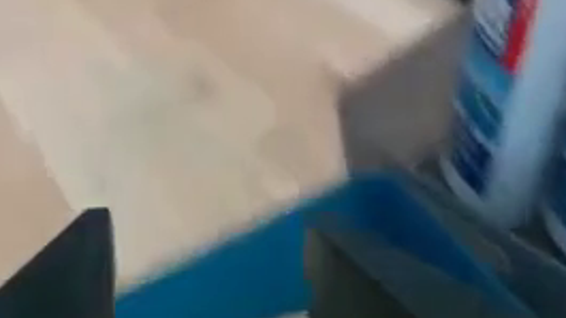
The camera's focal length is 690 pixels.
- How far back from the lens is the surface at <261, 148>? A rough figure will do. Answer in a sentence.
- The depth is 409mm.
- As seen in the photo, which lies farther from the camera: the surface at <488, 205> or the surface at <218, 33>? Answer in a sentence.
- The surface at <218, 33> lies farther out.
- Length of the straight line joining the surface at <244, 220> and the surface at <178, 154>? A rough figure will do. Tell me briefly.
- Estimated: 63mm.
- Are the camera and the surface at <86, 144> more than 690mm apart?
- No
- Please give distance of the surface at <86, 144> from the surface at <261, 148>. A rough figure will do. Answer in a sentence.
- It's about 107mm.
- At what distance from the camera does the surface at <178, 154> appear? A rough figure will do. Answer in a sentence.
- The surface at <178, 154> sits about 405mm away.
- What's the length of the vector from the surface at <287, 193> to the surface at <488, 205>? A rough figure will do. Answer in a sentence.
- That's roughly 99mm.
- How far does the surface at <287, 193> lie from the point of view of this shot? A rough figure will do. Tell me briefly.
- Approximately 386mm.
